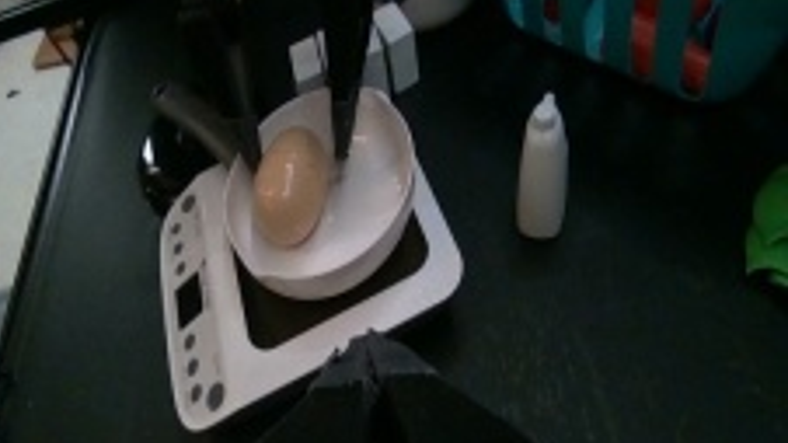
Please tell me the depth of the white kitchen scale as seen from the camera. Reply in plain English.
I'd estimate 0.295 m.
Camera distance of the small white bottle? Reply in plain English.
Maybe 0.303 m.
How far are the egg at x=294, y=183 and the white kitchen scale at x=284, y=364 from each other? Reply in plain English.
I get 0.075 m.
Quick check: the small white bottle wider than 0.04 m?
No.
